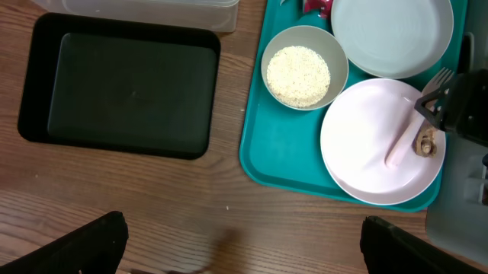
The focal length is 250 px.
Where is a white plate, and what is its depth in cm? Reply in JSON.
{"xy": [368, 118], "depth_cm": 38.0}
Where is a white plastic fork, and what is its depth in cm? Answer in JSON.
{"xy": [395, 156], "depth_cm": 37.6}
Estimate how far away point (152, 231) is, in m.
0.375
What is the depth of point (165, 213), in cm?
37.7
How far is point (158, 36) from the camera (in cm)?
38.4
